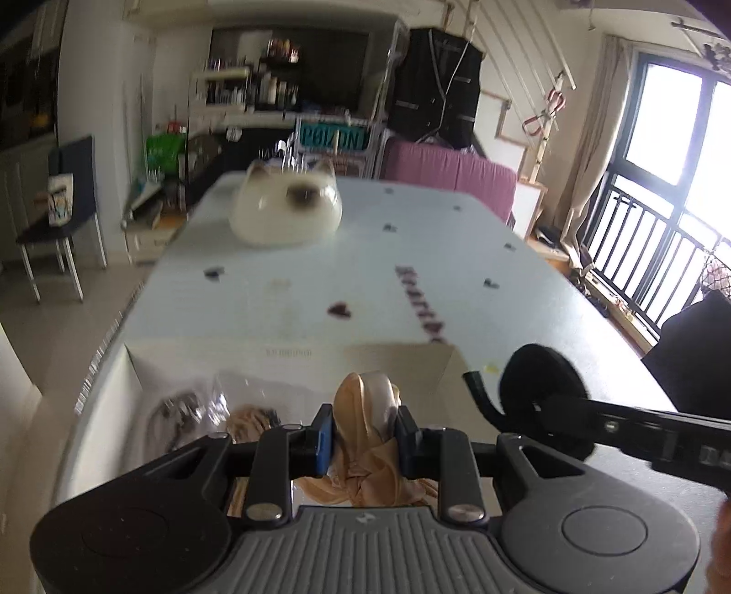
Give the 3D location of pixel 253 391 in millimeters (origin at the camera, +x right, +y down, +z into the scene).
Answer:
(-83, 45, 246)

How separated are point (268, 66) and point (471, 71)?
108.1 cm

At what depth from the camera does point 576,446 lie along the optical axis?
0.446 feet

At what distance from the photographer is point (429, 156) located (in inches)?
59.56

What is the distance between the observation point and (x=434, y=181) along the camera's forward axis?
5.199 feet

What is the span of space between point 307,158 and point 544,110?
145.7 cm

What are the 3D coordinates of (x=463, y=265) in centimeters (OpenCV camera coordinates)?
(16.1, -10.8, 52.3)

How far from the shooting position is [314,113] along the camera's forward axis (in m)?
1.48

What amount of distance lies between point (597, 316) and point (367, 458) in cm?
53.7

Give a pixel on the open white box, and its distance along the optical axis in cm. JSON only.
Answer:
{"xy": [293, 366], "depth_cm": 25.2}

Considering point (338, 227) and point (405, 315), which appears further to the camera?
point (338, 227)

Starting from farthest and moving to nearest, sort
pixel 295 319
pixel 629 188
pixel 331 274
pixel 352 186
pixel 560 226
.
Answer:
pixel 560 226, pixel 629 188, pixel 352 186, pixel 331 274, pixel 295 319

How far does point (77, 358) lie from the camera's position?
3.594 feet

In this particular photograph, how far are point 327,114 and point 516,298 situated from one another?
5.087 ft

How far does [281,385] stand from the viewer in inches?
10.15

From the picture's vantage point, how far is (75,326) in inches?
48.16

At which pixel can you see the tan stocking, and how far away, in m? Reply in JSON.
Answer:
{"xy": [366, 430], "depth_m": 0.136}

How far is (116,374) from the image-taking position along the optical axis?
0.19 meters

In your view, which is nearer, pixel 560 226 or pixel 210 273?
pixel 210 273
